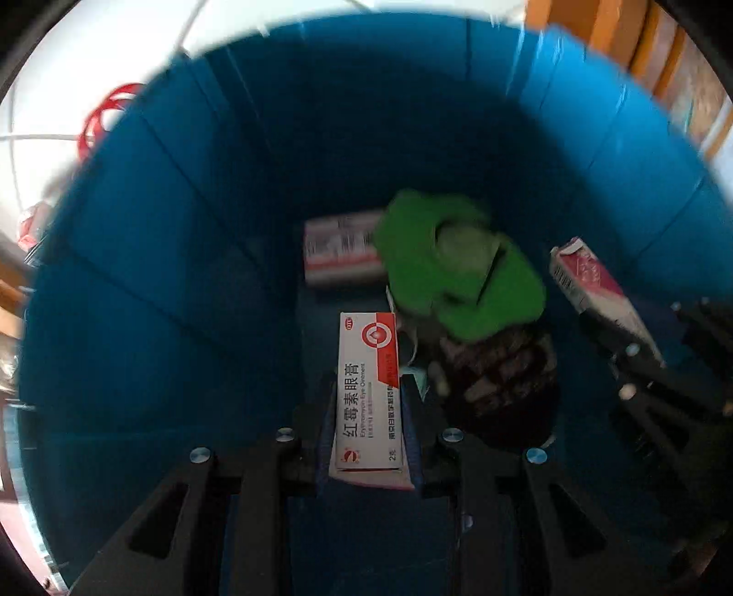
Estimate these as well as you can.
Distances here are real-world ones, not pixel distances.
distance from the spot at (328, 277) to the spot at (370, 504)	27 centimetres
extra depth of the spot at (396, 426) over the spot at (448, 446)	4 centimetres
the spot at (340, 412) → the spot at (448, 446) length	6 centimetres
